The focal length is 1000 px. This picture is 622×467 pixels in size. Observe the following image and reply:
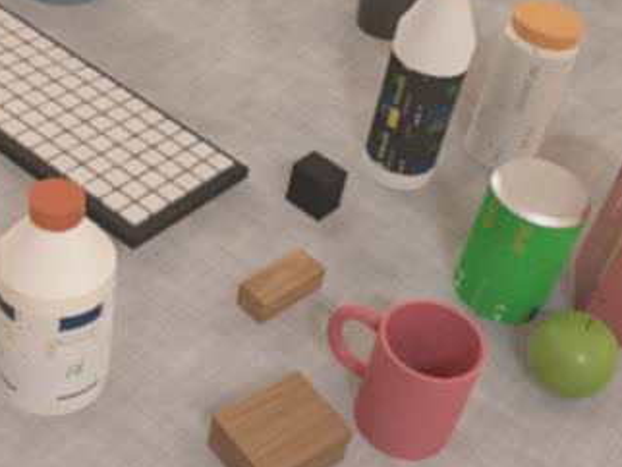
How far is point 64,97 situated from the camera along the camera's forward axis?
2.753 feet

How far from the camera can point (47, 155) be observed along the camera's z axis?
30.79 inches

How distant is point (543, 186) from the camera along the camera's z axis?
712 mm

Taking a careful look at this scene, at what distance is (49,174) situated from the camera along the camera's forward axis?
0.771m

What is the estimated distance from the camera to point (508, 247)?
27.87 inches

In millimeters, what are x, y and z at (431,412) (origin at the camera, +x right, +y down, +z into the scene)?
(75, 110, 618)

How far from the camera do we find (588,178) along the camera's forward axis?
92.0 centimetres

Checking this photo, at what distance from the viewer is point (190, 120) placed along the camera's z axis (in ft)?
2.871

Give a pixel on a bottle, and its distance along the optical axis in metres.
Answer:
(53, 303), 0.563 metres

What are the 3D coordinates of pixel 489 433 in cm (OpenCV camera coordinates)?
(12.2, 13.6, 68.1)

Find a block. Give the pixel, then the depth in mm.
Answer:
(281,286), 717 mm

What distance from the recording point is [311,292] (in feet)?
2.446
